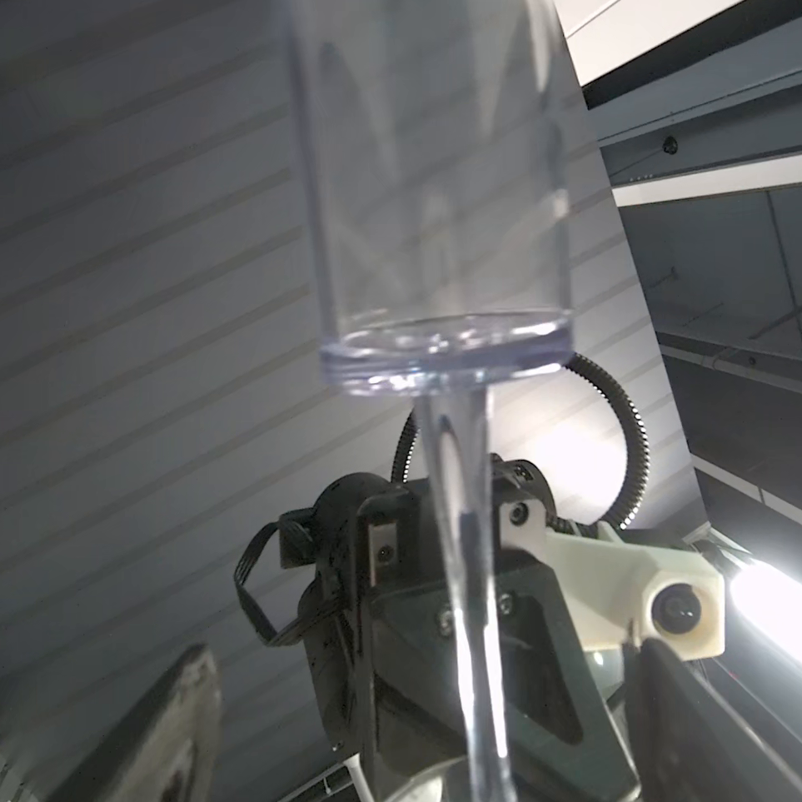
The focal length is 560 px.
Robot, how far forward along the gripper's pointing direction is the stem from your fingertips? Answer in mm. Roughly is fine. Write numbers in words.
Eleven millimetres
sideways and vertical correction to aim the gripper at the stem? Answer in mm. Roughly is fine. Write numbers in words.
Six millimetres to the right / thirty-six millimetres up
